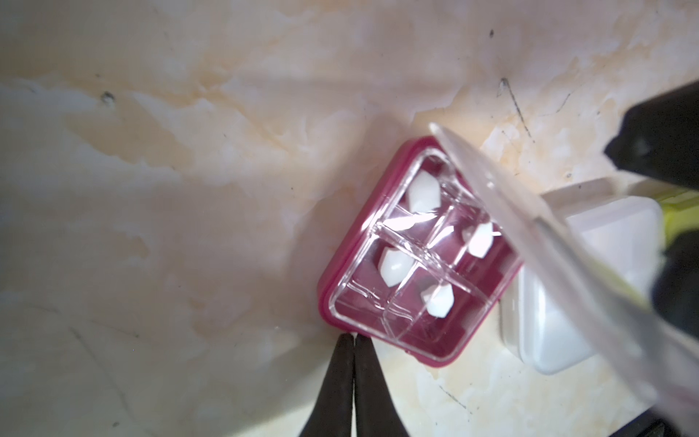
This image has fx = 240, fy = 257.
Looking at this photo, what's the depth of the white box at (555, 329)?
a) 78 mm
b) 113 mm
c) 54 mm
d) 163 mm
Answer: b
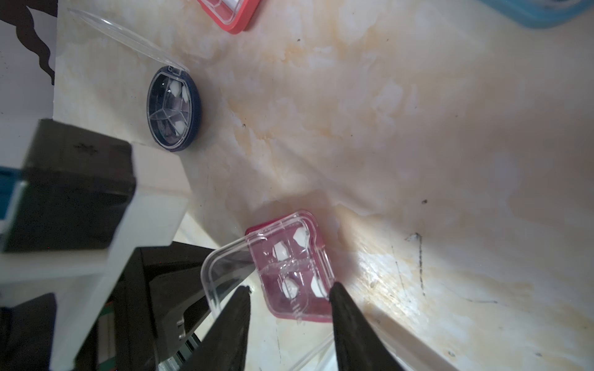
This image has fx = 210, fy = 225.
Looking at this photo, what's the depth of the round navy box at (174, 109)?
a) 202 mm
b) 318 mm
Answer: a
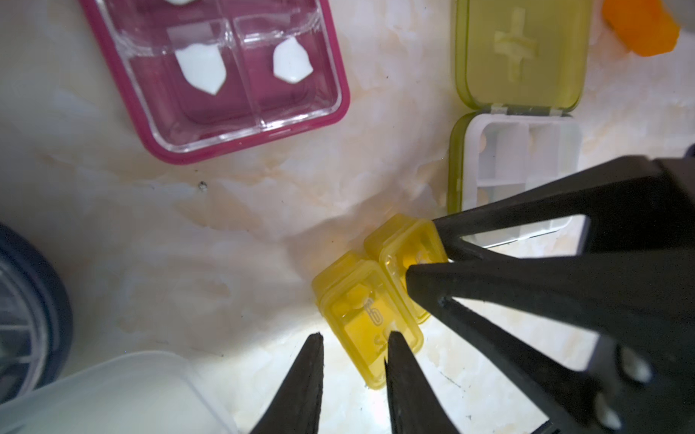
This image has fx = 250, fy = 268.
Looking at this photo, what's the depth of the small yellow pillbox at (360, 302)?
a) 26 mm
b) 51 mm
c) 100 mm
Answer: c
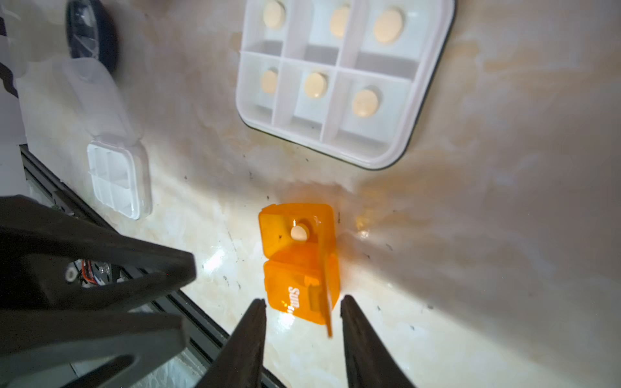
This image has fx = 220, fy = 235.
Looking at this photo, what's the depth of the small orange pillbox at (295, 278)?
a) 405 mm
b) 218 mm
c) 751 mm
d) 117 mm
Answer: d
